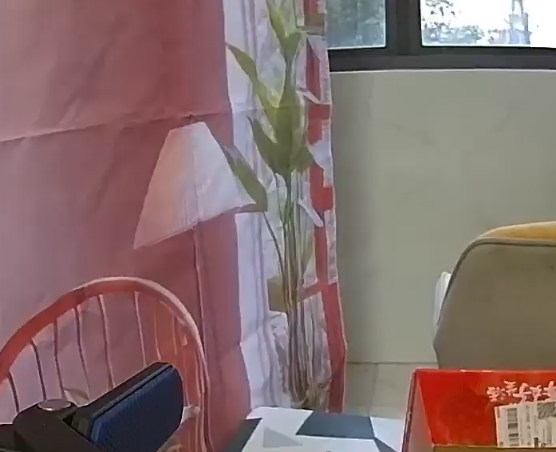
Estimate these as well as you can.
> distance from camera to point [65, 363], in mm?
520 millimetres.
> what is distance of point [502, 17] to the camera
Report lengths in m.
1.833 metres.
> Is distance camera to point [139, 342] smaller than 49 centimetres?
No.
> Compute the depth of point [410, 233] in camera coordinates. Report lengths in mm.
1942 millimetres.
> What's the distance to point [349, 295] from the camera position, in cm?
205.3 centimetres.
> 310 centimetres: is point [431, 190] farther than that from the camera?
No.
